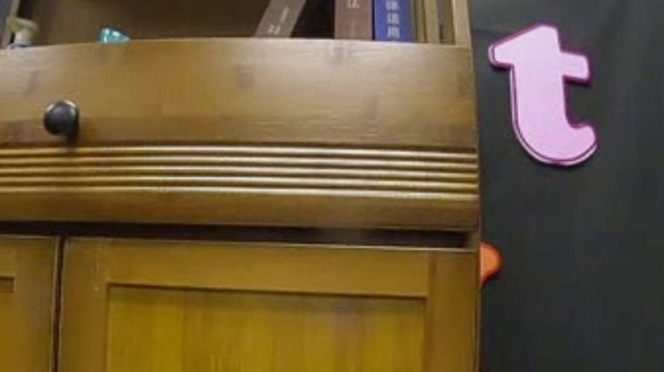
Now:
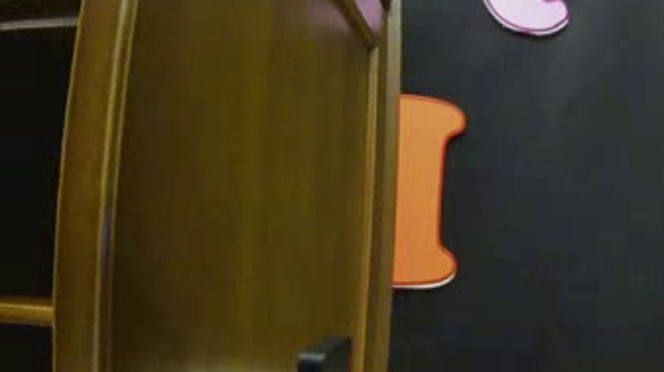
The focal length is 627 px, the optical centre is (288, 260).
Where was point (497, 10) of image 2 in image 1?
[529, 142]
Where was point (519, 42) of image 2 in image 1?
[549, 173]
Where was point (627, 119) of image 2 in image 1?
[653, 243]
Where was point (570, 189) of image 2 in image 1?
[599, 317]
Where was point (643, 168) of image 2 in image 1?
out of view
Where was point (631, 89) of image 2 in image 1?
[657, 212]
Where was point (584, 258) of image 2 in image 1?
out of view
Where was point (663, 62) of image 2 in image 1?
out of view
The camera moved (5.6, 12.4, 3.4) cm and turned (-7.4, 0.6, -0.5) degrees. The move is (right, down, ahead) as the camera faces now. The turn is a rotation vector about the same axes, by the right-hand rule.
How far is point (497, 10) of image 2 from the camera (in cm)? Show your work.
Match in image 1: (529, 142)
Lens distortion: too large to triangulate
Depth by eye: about 97.8 cm
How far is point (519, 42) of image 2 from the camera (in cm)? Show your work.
Match in image 1: (549, 173)
Lens distortion: too large to triangulate
Depth by eye: about 98.0 cm
